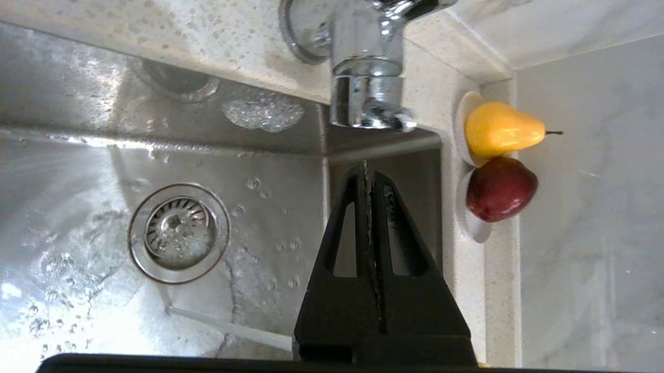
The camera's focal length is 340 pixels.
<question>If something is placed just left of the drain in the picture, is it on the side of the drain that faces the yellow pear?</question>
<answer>no</answer>
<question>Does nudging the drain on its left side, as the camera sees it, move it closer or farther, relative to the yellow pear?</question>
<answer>closer</answer>
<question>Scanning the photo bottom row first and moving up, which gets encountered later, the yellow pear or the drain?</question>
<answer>the yellow pear</answer>
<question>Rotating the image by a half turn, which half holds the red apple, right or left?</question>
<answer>left</answer>
